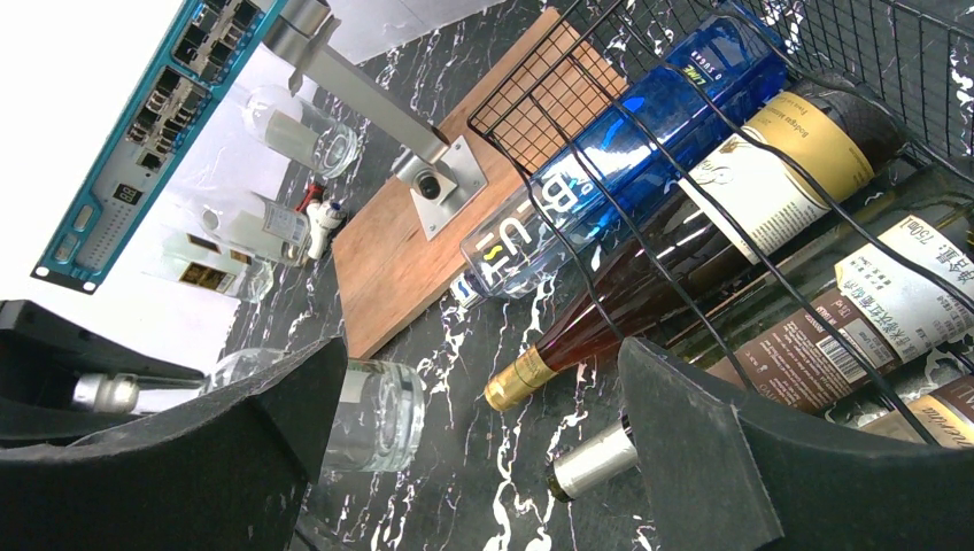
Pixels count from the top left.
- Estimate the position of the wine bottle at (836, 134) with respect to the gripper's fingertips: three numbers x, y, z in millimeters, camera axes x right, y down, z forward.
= (193, -99, 121)
